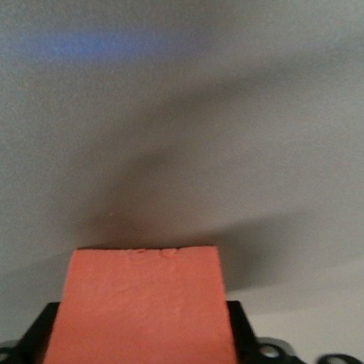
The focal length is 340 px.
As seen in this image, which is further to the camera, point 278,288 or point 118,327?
point 278,288

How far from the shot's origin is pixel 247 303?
176mm

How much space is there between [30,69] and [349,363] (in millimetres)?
127

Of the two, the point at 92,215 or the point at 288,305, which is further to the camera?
the point at 288,305

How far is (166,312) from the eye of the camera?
0.394 feet

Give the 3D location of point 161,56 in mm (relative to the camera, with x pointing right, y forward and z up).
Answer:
(-6, 99, 36)

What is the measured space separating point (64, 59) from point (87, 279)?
80 millimetres

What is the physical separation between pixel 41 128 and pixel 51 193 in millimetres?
28

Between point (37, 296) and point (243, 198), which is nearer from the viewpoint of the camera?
point (243, 198)

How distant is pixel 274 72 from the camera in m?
0.104

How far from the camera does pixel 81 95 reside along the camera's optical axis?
4.14 inches

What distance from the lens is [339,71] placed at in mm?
105

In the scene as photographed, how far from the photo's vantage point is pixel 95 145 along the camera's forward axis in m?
0.116

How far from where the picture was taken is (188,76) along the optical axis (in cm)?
10.3

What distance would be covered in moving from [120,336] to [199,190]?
2.28 inches

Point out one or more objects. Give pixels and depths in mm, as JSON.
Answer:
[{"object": "orange block", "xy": [143, 314], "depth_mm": 119}]

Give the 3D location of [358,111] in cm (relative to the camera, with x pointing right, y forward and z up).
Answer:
(5.7, 11.3, 2.3)

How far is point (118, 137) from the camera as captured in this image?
0.115 m
